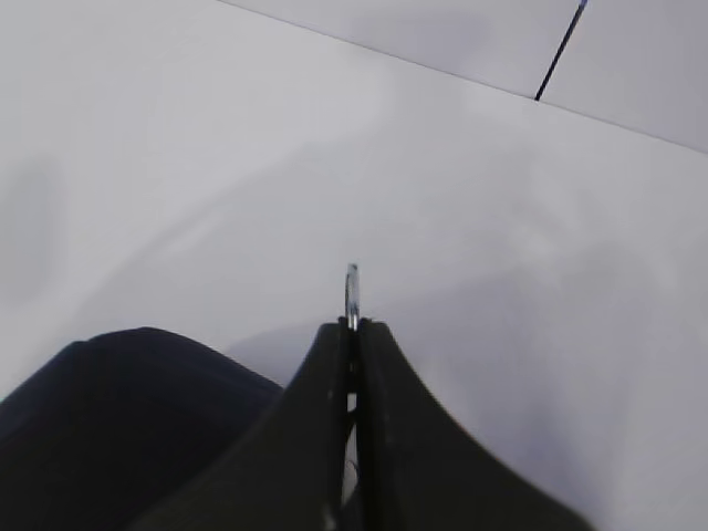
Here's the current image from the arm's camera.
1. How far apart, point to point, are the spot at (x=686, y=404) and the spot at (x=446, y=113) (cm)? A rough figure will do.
24 centimeters
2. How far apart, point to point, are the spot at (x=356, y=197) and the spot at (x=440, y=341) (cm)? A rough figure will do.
11 centimeters
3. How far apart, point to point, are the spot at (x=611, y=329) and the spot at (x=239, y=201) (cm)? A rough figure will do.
26 centimeters
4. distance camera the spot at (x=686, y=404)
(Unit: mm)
324 millimeters
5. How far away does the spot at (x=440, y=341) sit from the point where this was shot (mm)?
339 millimeters
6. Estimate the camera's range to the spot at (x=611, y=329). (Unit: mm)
341 millimeters
